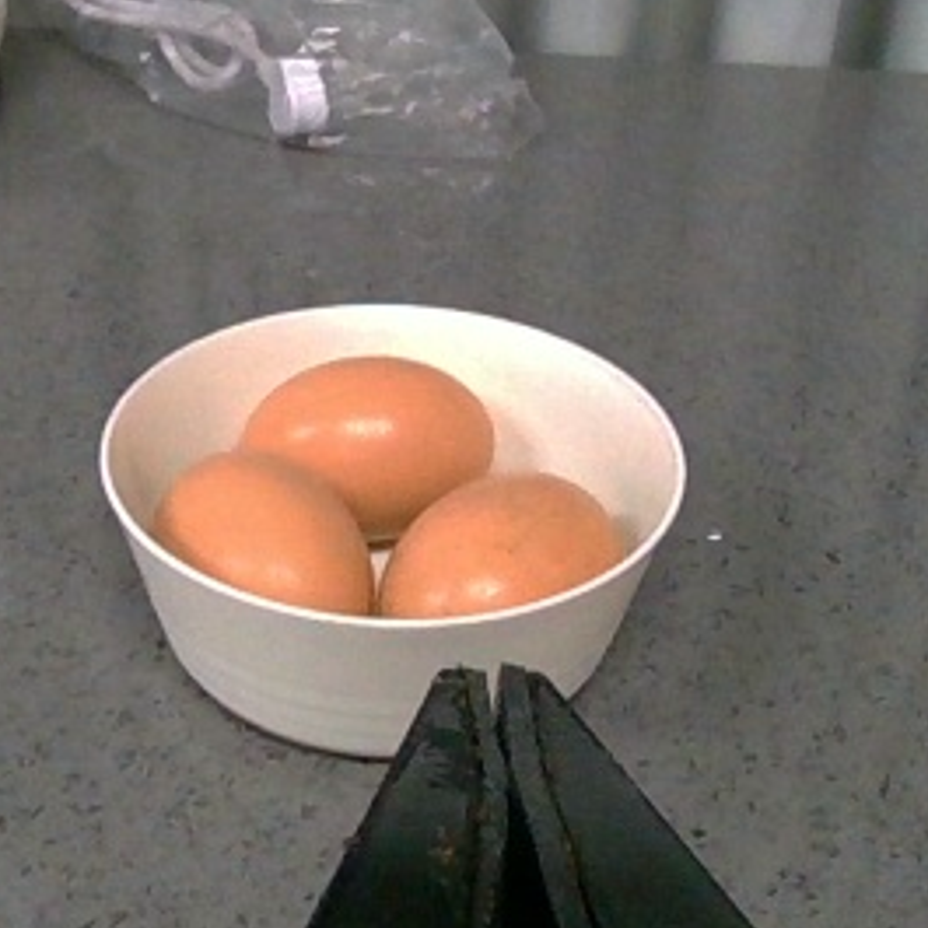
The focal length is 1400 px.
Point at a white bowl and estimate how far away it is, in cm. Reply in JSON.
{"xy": [330, 681], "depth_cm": 24.8}
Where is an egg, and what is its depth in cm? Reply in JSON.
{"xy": [502, 541], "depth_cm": 25.8}
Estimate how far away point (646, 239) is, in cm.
49.0
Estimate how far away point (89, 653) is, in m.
0.296
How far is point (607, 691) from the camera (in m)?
0.288
